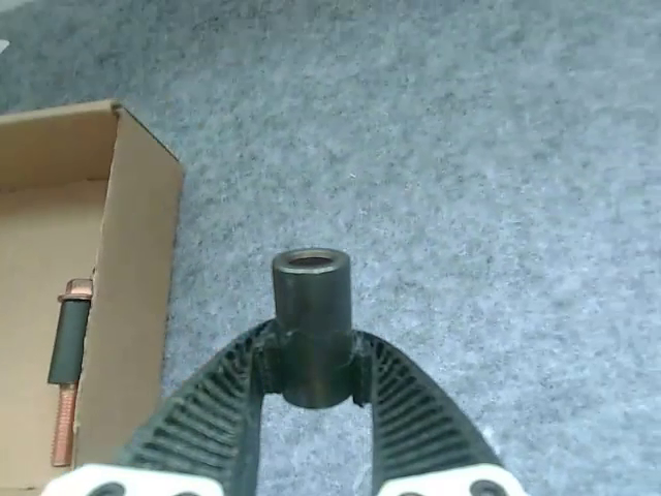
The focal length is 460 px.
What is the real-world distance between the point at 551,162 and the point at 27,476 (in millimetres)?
255

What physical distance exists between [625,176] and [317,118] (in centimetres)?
13.5

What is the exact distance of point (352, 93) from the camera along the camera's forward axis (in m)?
0.226

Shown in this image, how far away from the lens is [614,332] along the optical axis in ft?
0.552

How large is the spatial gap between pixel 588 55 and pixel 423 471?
0.202 metres

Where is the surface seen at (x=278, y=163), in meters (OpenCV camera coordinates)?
(-0.030, -0.040, 0.221)

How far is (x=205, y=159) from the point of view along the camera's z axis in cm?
23.1

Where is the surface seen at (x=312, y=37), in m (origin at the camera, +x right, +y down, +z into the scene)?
(-0.016, -0.109, 0.243)

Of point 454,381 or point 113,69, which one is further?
point 113,69

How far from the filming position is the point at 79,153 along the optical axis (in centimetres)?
21.6

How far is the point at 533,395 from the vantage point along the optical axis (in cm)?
16.7

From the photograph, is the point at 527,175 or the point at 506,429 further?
the point at 527,175

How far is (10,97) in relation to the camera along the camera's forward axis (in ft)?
0.900

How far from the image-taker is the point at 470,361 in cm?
17.5

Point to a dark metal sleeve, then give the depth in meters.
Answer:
(311, 288), 0.099 meters

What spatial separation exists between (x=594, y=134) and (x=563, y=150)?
1.4 centimetres

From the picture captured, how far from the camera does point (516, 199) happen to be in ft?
0.629

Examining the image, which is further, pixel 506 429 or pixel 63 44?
pixel 63 44
